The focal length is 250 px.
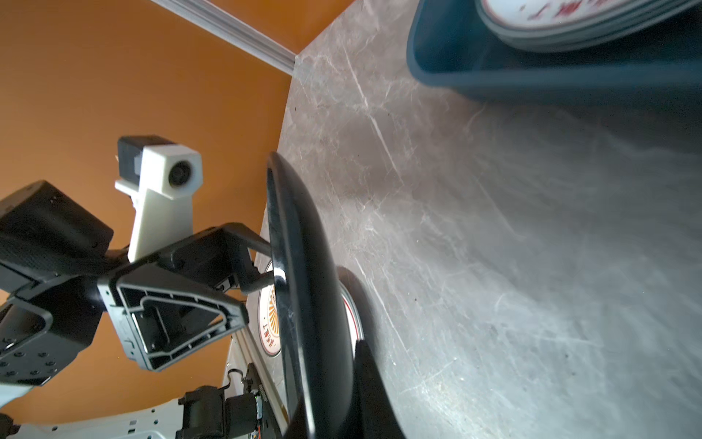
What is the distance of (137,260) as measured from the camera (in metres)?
0.181

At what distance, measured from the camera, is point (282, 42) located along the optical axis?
0.678 meters

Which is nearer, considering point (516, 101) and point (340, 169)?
point (516, 101)

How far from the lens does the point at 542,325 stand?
0.167m

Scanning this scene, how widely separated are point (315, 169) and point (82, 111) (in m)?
0.521

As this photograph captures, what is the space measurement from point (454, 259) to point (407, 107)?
0.182 meters

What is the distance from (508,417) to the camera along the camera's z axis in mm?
173

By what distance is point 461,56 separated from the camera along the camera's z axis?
0.739 feet

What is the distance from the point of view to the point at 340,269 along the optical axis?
0.361 metres

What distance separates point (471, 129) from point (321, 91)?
36.5 centimetres

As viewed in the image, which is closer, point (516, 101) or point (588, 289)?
point (588, 289)

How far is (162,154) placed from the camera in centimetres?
16.6

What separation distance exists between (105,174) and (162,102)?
0.656 ft

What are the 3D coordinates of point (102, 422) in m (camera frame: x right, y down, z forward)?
(-0.357, 0.292, 0.365)

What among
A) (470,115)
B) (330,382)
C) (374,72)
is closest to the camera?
(330,382)

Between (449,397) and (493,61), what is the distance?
0.271 meters

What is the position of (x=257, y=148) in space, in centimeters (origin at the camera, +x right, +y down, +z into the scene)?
(-24.8, -17.5, 71.8)

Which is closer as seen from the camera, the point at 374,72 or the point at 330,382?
the point at 330,382

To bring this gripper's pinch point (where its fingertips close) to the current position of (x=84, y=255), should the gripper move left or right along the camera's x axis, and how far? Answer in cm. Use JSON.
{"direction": "left", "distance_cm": 20.7}

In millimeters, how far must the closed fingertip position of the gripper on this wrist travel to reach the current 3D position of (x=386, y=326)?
200

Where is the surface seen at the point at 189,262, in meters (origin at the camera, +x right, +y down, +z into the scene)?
(-0.122, 0.037, 0.197)

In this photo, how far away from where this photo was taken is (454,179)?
0.237 meters

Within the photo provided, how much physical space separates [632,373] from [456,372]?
4.14 inches

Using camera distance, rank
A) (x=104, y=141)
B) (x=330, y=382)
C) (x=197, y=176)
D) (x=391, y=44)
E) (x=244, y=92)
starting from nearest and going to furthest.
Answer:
(x=330, y=382) < (x=197, y=176) < (x=391, y=44) < (x=104, y=141) < (x=244, y=92)

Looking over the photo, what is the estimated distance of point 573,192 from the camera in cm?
16.5

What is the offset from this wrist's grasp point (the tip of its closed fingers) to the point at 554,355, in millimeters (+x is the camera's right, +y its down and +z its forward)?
(138, 36, 65)

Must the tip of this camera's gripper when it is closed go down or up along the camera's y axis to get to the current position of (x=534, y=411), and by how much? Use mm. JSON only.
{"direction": "down", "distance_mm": 73}
